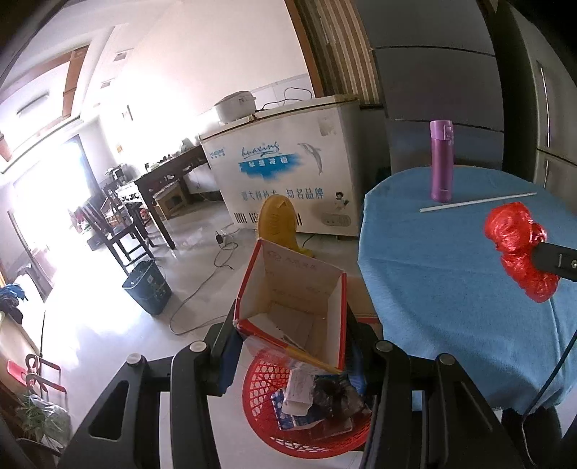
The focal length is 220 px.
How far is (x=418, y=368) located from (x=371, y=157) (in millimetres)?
1659

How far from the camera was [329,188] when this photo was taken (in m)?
1.218

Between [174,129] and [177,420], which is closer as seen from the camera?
[177,420]

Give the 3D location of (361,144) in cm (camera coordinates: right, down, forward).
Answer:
(46.3, -64.5, 122.9)

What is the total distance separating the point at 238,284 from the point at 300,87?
1.559 metres

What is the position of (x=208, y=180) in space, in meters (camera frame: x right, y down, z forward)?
(-1.028, -0.857, 2.645)

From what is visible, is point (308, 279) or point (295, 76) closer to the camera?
point (308, 279)

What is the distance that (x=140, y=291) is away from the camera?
118.2 cm

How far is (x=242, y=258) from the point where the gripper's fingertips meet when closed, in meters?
1.503

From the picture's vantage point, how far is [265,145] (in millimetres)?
1221

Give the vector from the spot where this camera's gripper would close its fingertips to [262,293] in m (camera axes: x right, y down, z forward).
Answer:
(-0.012, -0.012, -0.022)

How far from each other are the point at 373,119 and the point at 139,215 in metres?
2.496

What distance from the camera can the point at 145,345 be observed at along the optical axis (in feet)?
3.693

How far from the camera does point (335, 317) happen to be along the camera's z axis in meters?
0.095

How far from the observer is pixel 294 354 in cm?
8.0

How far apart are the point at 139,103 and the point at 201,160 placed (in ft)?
6.386

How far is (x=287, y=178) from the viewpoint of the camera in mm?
1307

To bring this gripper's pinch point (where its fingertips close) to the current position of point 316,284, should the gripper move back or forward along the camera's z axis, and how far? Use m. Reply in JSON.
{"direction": "back", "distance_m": 0.022}

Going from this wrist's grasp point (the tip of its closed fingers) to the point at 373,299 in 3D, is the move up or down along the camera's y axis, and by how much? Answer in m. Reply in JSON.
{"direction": "down", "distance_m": 0.055}

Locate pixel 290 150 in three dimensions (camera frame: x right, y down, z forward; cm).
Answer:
(1.5, -54.6, 117.3)

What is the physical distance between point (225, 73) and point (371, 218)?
2087 millimetres

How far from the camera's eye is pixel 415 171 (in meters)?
0.669

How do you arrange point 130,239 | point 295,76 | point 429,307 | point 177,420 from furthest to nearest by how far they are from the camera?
point 130,239
point 295,76
point 429,307
point 177,420

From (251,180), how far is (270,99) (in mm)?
830

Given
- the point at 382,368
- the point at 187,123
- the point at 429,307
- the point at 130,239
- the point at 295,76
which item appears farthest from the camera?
the point at 130,239

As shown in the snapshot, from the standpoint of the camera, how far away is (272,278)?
11.3 cm
